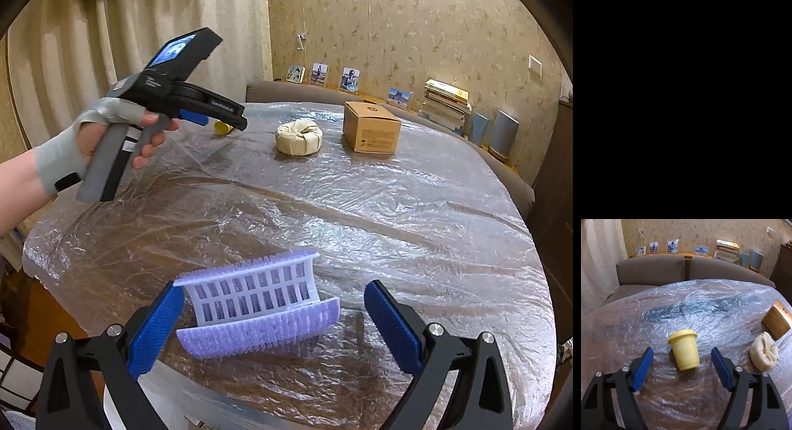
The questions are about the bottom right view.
Q: What's the length of the vector from the cream cloth roll @ (763, 353) to pixel (703, 326)?
A: I get 10.2 centimetres.
Q: Which is closer to the camera if you compare the plastic-covered table @ (698, 303) and pixel (703, 326)?
A: Pixel (703, 326) is the nearer one.
Q: hey which is further back, the cream cloth roll @ (763, 353) or pixel (740, 311)
A: Pixel (740, 311) is farther.
